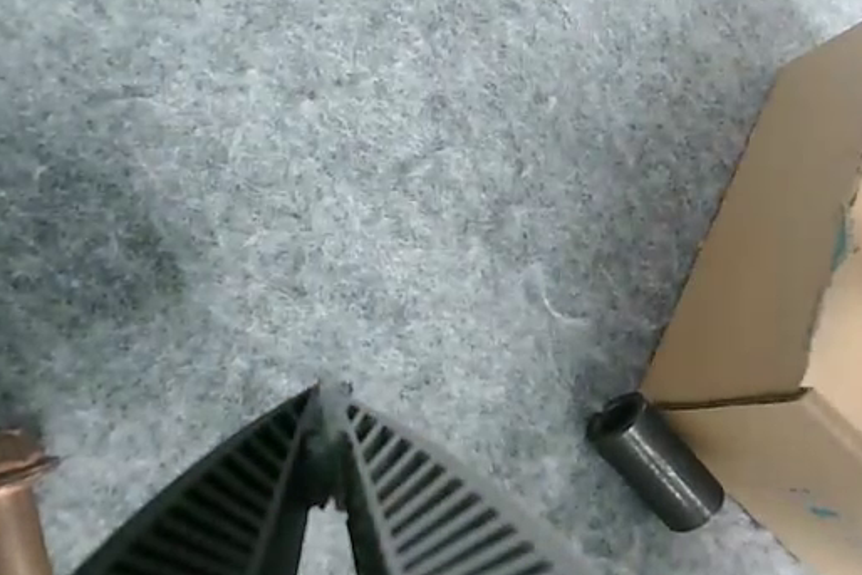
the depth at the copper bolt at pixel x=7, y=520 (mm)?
128mm.

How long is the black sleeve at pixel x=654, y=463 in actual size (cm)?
3.7cm.

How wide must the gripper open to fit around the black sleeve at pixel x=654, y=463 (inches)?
0.7in.

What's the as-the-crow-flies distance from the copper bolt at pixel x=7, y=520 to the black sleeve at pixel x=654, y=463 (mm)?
145mm.

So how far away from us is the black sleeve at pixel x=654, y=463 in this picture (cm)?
18.8cm.

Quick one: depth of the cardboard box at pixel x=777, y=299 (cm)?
18.6cm.

